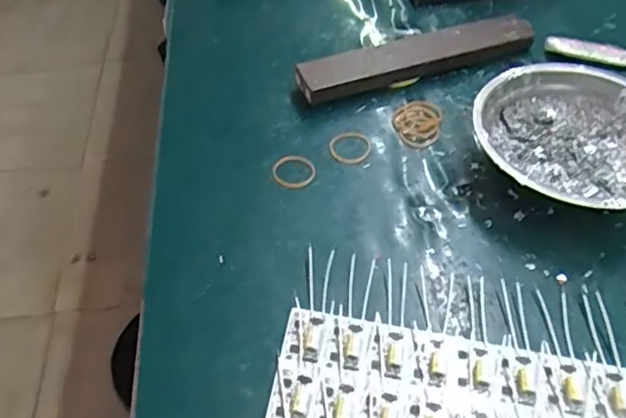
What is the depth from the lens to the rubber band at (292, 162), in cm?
41.9
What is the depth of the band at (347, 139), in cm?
43.1
